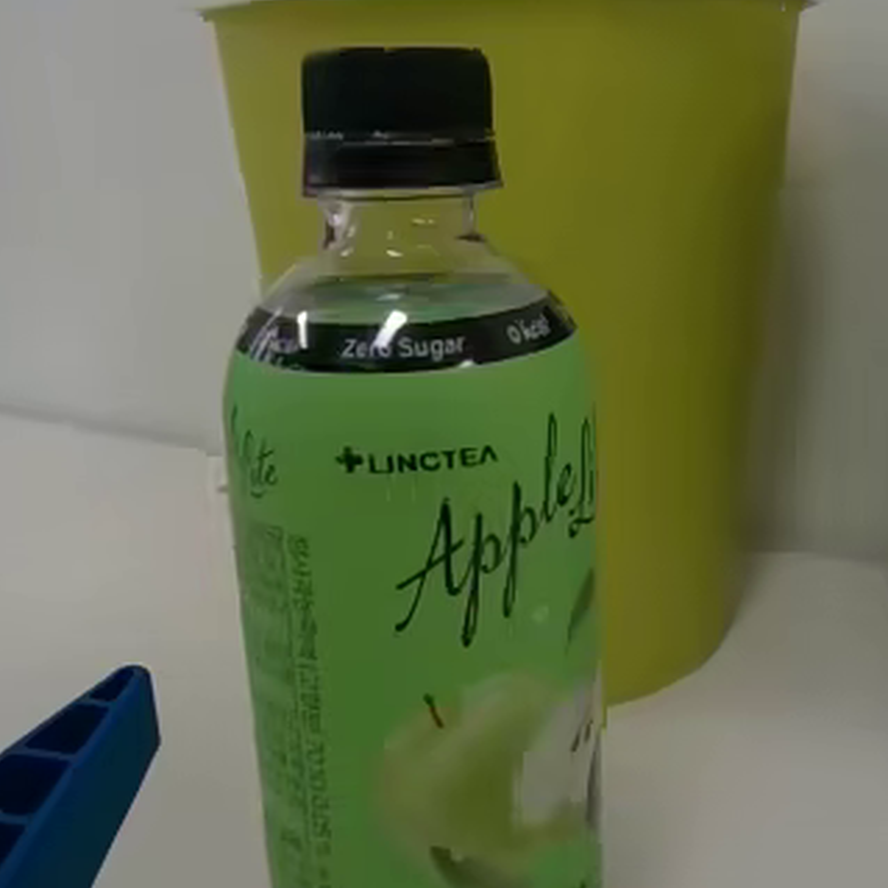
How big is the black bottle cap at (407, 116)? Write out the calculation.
Real size ≈ 2.9 cm
Opposite edges: (304, 122), (490, 113)
Size in the image = √((490 − 304)² + (122 − 113)²) = 186 px
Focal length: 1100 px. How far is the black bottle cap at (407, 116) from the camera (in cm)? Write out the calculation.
Depth = focal length × real size / size in the image = 1100 × 2.9 / 186 = 17.2 cm
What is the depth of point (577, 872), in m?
0.19
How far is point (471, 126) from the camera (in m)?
0.17
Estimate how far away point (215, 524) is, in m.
0.52
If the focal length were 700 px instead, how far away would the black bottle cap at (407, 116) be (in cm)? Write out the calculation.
Depth = focal length × real size / size in the image = 700 × 2.9 / 186 = 10.9 cm
